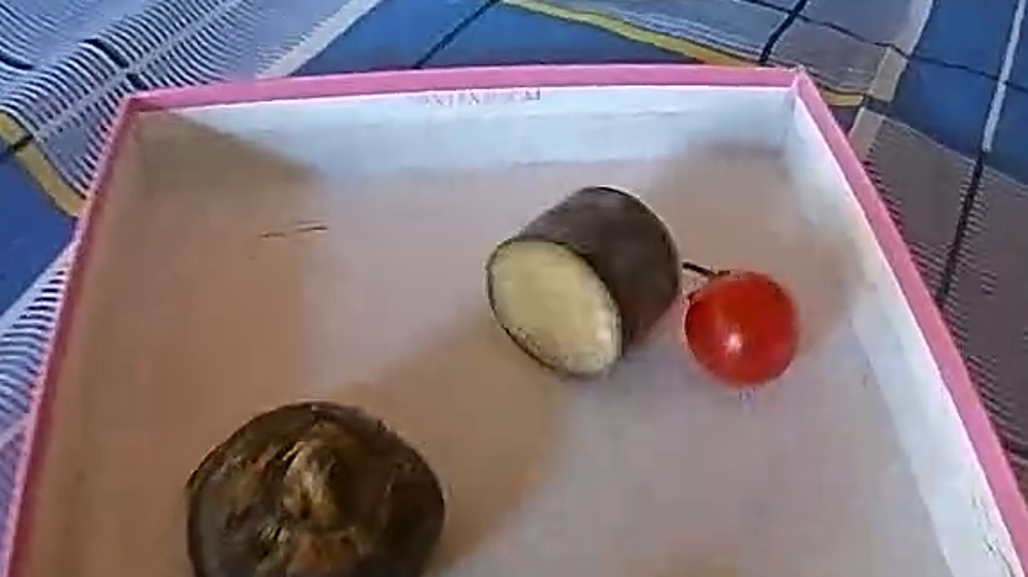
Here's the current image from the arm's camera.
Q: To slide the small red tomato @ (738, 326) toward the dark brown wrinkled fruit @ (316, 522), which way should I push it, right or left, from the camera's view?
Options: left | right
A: left
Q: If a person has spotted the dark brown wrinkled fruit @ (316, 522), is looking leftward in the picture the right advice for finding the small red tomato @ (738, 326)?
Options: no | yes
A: no
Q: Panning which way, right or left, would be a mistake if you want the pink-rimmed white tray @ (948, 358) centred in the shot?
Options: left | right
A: left
